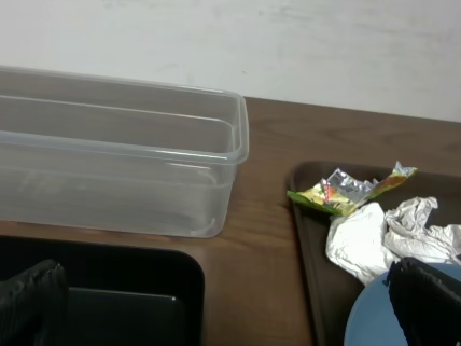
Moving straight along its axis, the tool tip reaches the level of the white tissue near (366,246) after 169 mm.
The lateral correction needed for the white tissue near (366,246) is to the right.
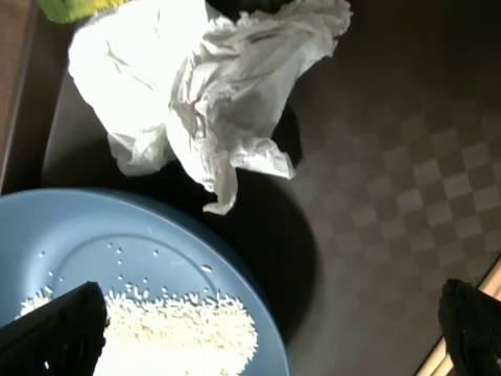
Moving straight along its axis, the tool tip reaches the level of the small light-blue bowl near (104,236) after 102 mm.
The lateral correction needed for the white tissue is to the left.
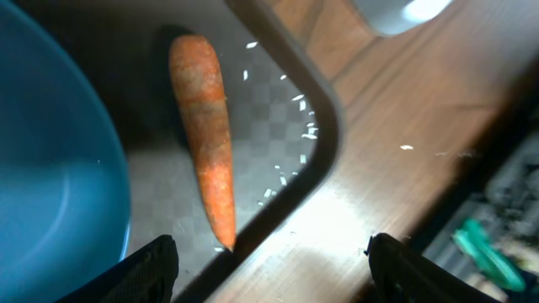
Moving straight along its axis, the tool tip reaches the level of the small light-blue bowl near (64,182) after 60 mm.
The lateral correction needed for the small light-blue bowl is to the left.
